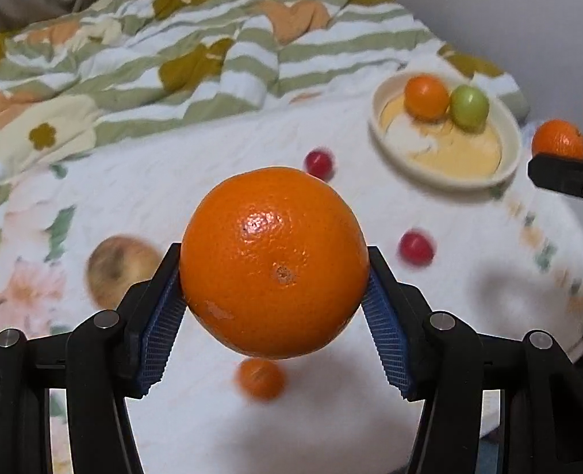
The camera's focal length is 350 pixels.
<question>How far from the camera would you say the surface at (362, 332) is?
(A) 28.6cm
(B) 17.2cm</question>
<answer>(A)</answer>
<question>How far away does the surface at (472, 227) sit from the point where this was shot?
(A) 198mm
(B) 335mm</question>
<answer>(B)</answer>
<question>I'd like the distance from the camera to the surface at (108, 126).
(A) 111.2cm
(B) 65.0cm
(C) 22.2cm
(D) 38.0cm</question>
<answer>(B)</answer>
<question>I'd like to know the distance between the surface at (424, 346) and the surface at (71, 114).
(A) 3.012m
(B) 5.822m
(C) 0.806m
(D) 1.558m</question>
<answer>(C)</answer>
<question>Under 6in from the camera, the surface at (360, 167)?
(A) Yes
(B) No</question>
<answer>(B)</answer>
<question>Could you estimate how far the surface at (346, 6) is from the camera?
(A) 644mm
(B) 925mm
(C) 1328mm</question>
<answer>(B)</answer>
